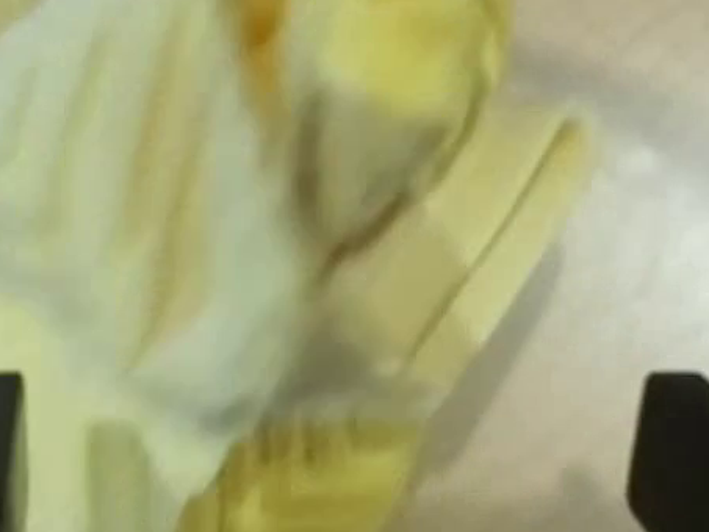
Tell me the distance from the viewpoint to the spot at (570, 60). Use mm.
Maybe 301mm.
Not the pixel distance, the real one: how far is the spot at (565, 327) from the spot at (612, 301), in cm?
The distance is about 1.4cm.
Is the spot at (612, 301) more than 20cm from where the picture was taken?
yes
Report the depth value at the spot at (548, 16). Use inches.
About 11.7in from the camera.
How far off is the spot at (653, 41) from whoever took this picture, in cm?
About 30.3cm from the camera.
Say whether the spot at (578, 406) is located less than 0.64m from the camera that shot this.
yes
